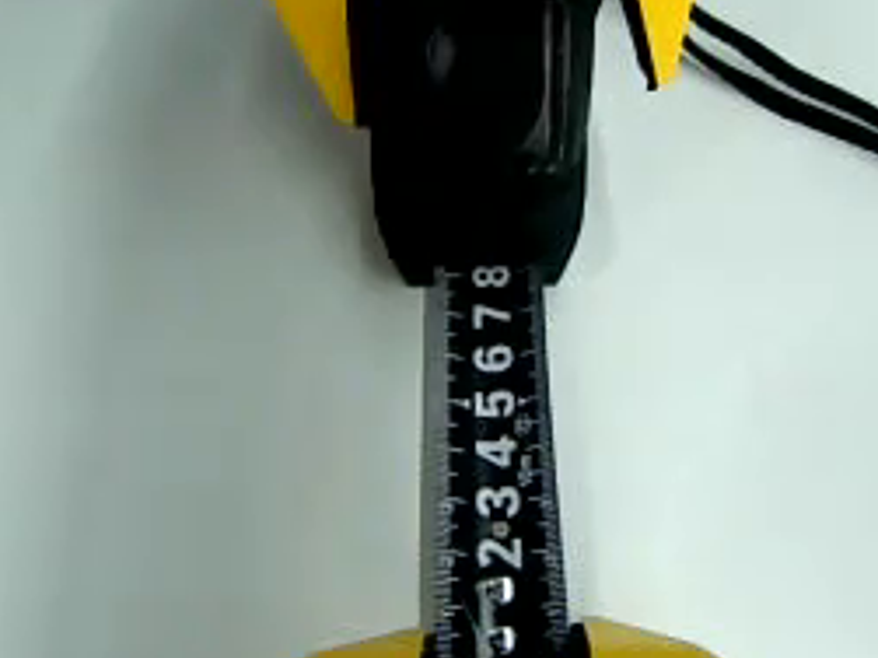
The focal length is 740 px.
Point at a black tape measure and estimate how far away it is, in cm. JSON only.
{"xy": [494, 519], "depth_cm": 12.4}
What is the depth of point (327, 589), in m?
0.134
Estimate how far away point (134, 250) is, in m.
0.176
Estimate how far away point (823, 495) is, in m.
0.144
